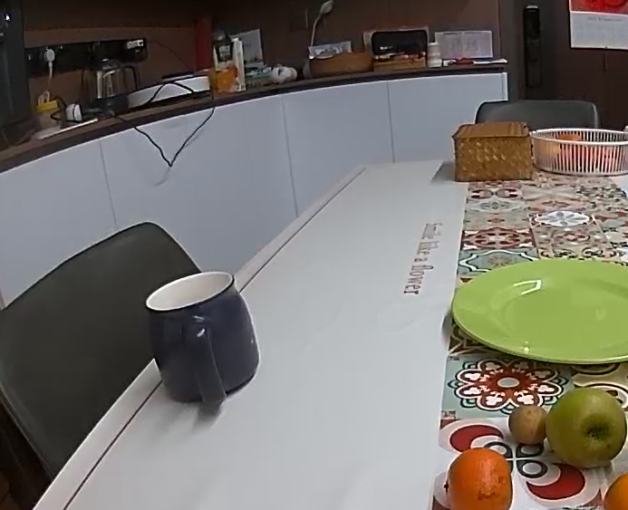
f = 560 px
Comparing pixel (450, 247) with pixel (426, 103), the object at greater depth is pixel (426, 103).
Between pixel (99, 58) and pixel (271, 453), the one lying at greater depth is pixel (99, 58).
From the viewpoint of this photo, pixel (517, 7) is 2.21 m away.
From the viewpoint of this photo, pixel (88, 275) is 0.60 m away.
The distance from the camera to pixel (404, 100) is 2.12 m.
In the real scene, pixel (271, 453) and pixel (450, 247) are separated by 0.43 m, point to point.
